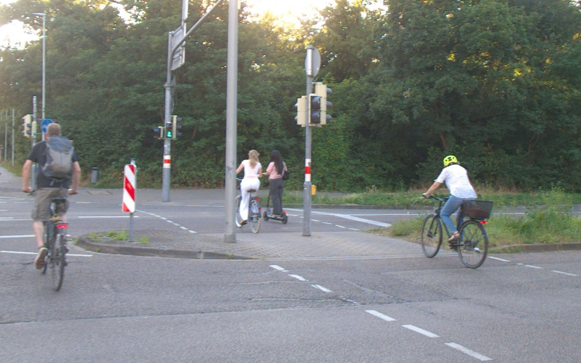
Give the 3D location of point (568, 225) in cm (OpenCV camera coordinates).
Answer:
(585, 87, 1364)

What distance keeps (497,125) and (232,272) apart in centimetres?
2623

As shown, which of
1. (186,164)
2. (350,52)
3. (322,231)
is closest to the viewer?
(322,231)

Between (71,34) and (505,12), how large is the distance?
67.0ft

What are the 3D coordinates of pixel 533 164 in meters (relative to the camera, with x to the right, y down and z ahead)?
(12.59, -0.86, 33.46)

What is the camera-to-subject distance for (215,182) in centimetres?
3080

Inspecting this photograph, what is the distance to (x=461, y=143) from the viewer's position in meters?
33.9

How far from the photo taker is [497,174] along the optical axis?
33.3 m

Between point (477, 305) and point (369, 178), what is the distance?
1040 inches

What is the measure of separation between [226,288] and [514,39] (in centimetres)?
2409

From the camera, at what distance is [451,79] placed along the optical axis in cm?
2895

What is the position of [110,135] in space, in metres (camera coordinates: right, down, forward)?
(-9.10, -2.20, 32.43)

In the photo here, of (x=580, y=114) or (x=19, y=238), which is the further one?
(x=580, y=114)

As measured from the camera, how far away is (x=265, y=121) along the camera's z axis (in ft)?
103

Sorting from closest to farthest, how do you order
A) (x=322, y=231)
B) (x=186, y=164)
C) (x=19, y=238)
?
(x=19, y=238), (x=322, y=231), (x=186, y=164)

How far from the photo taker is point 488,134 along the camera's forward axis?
32.6 meters

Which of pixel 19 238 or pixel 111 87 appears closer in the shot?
pixel 19 238

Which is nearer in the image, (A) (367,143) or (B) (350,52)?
(A) (367,143)

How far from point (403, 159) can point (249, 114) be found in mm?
11713

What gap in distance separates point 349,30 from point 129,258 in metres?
33.1

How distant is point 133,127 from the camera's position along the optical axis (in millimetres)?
36355

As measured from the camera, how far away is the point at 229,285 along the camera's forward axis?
794cm

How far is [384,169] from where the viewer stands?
35.9 metres
